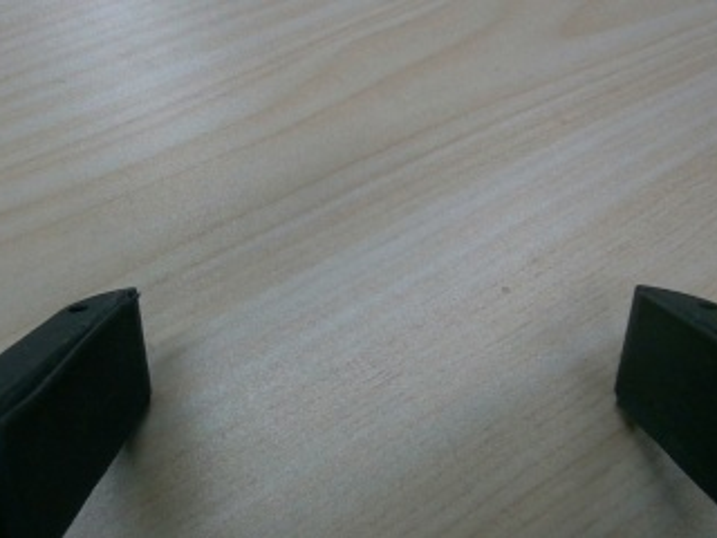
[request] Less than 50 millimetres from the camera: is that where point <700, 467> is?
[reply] No.
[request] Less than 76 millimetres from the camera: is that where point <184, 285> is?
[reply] No.
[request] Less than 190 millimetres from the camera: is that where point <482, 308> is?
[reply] Yes.
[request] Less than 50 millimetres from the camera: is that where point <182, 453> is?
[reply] No.
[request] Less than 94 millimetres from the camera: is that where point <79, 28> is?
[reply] No.
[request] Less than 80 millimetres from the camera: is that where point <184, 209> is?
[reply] No.
